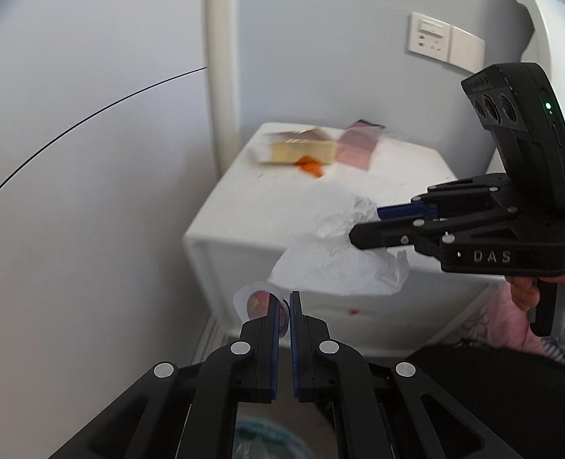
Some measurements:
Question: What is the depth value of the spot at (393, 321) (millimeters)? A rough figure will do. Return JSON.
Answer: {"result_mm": 294}

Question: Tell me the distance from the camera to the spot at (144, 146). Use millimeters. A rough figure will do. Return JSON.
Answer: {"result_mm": 287}

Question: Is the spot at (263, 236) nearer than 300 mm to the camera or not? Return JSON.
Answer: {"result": true}

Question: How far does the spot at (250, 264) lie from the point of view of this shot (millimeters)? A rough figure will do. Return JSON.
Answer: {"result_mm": 257}

